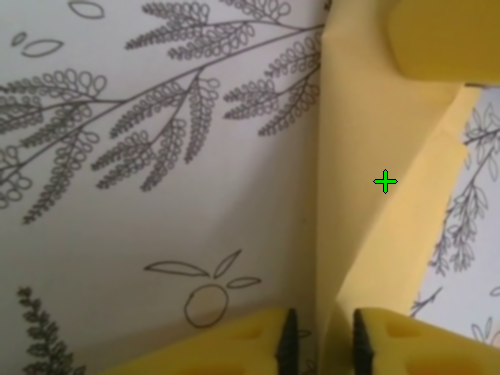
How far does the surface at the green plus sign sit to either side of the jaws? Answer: right: 1.3 cm
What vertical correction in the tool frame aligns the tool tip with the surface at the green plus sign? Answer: up: 2.2 cm
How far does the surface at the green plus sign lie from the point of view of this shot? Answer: roughly 10.4 cm
